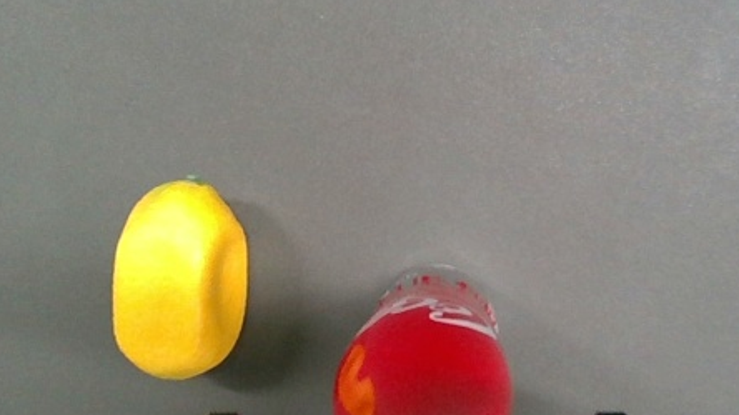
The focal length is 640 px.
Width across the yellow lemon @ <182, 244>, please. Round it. Approx. 0.05 m
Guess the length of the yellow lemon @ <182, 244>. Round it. Approx. 0.08 m
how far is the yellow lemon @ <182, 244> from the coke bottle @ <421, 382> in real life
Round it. Approx. 0.13 m
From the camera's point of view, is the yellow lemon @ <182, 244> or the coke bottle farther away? The yellow lemon
